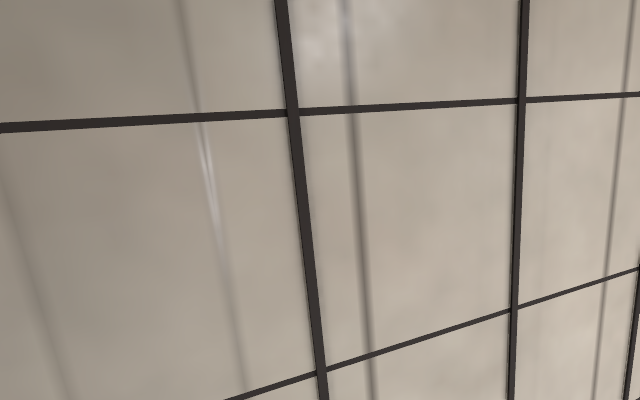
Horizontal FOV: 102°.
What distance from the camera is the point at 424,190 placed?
465 mm

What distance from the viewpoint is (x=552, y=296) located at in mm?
604

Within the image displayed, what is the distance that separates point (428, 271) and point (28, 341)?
602 millimetres

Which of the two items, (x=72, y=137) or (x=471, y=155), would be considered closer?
(x=72, y=137)

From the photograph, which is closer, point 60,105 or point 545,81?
point 60,105

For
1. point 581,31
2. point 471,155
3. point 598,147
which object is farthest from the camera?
point 598,147

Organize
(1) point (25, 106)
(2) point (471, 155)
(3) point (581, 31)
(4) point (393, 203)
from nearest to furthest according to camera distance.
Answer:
(1) point (25, 106) < (4) point (393, 203) < (2) point (471, 155) < (3) point (581, 31)

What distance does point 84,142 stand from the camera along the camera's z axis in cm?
31.8

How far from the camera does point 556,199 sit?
0.562m

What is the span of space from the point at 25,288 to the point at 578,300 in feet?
3.453

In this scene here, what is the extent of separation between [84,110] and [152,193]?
121mm

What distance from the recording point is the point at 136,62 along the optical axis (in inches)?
12.65

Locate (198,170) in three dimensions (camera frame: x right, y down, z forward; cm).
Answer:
(-16.8, -4.1, 35.8)

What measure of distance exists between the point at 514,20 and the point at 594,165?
37.8 centimetres

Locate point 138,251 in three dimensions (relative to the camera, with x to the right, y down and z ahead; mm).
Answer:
(-246, 70, 351)

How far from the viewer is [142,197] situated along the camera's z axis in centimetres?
34.4

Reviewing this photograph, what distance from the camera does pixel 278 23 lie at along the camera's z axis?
0.353 m

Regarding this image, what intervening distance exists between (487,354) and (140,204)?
0.728 meters

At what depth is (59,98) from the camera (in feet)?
1.003

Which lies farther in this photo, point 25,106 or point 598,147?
point 598,147

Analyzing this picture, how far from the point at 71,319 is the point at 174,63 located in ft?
1.182

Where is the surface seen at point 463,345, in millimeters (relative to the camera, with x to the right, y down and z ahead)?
(302, 306, 546)

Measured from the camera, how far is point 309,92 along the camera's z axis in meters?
0.385
